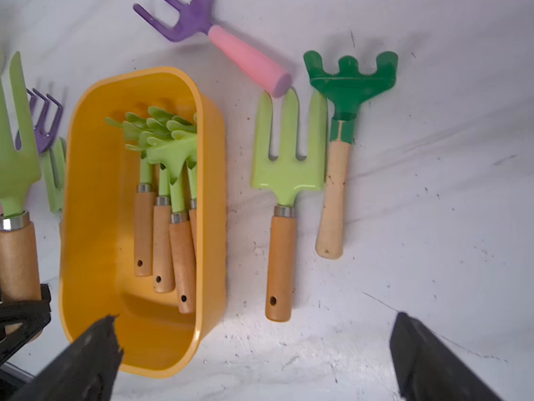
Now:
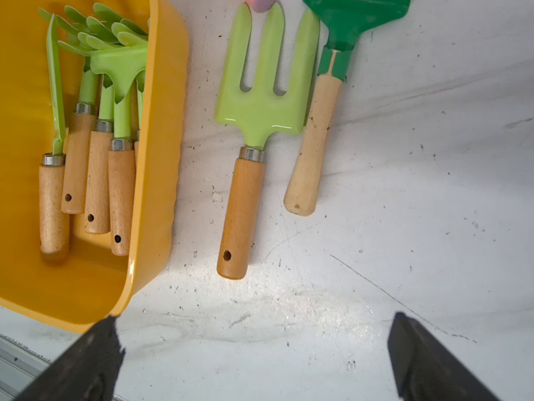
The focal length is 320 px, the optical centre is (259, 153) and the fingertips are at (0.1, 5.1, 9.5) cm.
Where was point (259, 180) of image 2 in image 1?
[293, 233]
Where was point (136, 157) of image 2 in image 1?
[192, 225]
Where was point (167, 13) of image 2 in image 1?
[208, 107]
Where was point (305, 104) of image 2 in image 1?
[323, 165]
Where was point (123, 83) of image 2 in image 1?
[175, 167]
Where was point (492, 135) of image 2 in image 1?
[484, 173]
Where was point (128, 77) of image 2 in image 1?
[179, 162]
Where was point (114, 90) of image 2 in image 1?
[168, 173]
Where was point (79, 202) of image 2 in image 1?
[148, 266]
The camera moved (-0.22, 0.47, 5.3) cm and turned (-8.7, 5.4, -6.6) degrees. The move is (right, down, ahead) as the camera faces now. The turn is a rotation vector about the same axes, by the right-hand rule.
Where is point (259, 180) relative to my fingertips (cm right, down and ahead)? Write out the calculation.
In image 1: (293, 233)
Lens distortion: small
Corrected for the turn = (293, 233) rotated by (8.7, -5.4, 6.6) degrees = (256, 184)
Disparity in y = 184 − 180 = 4 px, too small to triangulate
Estimated depth ≈ 22.9 cm
Right of the camera = (x − centre x) × depth / focal length = (259 − 259) × 22.9 / 320 = 0.0 cm
Down from the camera = (y − centre y) × depth / focal length = (180 − 153) × 22.9 / 320 = 1.9 cm
Offset = (right, down, depth) − fingertips = (0.0, 1.9, 22.9) − (0.1, 5.1, 9.5) = (-0.1, -3.2, 13.4) cm
Between the fingers? no
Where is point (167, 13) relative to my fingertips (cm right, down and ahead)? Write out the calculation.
In image 1: (208, 107)
Lens distortion: small, but non-square pixels can throw off triangulation
Estimated depth ≈ 21.5 cm
Right of the camera ≈ -6.1 cm
Down from the camera ≈ -8.8 cm
Offset = (right, down, depth) − fingertips = (-6.1, -8.8, 21.5) − (0.1, 5.1, 9.5) = (-6.2, -13.9, 12.0) cm
Between the fingers? no
